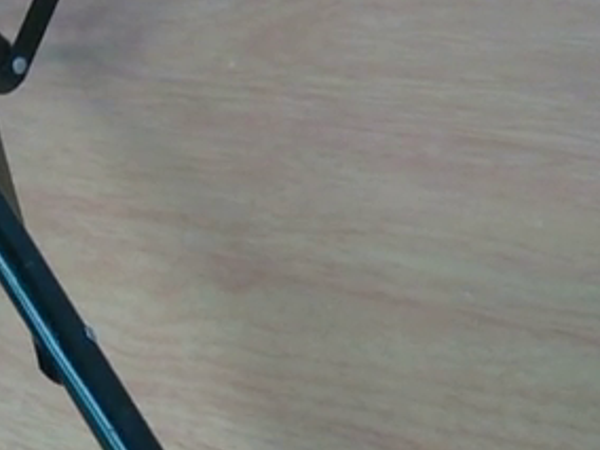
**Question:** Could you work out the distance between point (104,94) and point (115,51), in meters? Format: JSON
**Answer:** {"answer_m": 0.022}

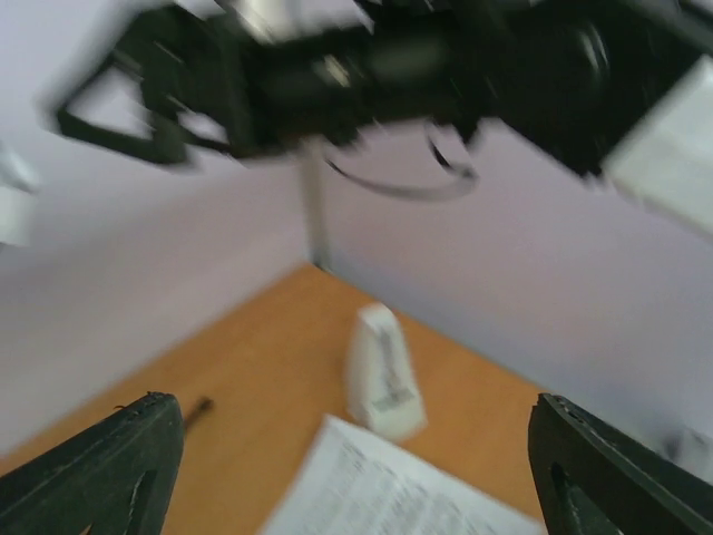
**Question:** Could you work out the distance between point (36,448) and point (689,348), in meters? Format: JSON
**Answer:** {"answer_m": 0.925}

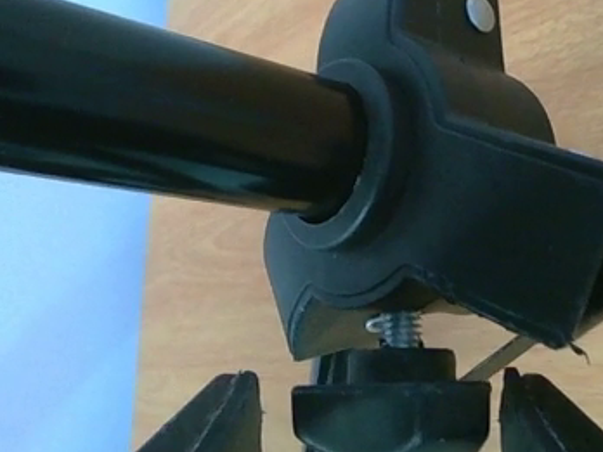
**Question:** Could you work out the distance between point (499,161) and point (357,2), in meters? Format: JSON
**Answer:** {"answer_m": 0.038}

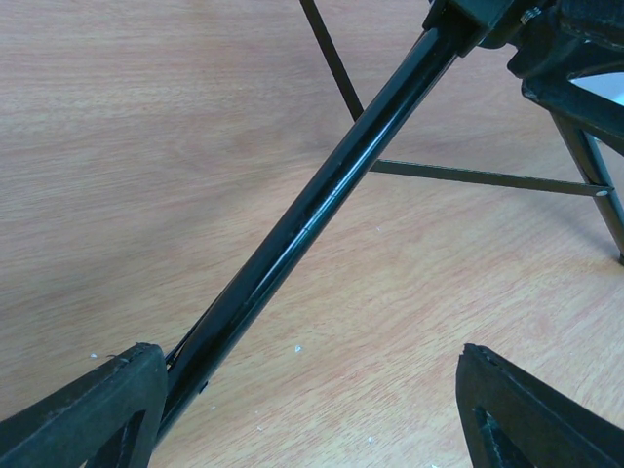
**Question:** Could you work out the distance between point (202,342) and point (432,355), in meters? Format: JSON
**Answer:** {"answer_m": 0.173}

